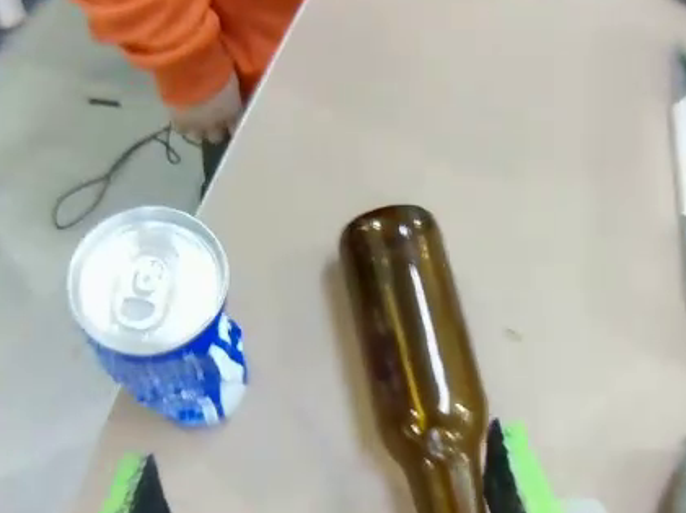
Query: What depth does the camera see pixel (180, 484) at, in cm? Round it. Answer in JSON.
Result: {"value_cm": 26}
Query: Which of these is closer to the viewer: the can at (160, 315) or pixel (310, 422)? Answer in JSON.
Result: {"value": "can at (160, 315)"}
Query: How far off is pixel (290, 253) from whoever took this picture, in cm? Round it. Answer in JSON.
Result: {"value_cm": 33}
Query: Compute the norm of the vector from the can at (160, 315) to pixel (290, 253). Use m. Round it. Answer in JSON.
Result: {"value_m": 0.16}
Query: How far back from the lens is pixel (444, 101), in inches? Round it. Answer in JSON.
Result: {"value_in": 15}
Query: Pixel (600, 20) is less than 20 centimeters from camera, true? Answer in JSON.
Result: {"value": false}
